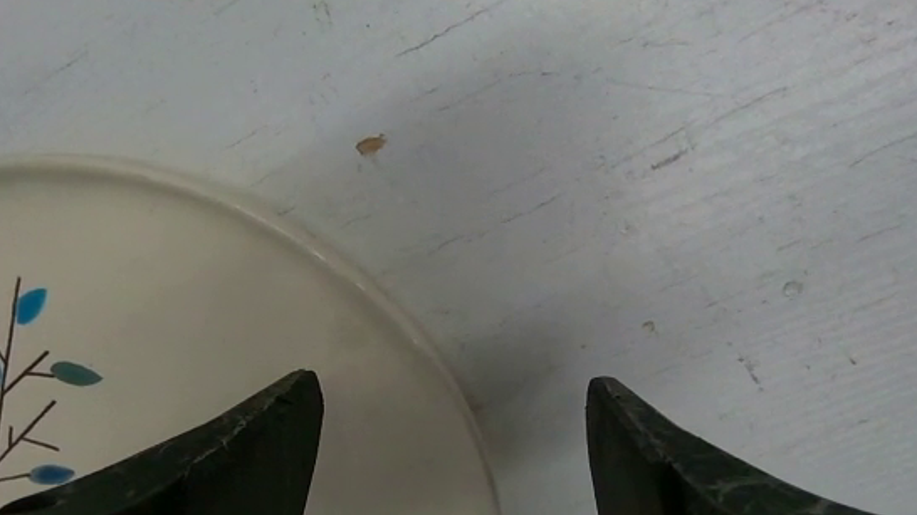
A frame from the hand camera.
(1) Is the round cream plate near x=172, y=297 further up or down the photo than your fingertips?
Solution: Up
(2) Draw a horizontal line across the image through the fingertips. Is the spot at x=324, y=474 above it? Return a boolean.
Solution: False
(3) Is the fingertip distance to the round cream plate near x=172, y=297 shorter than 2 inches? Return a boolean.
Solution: False
